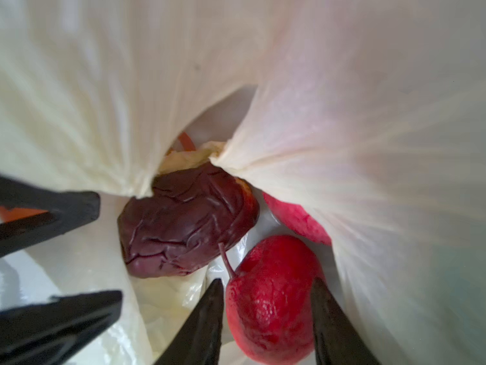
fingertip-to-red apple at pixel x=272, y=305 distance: 2.3 cm
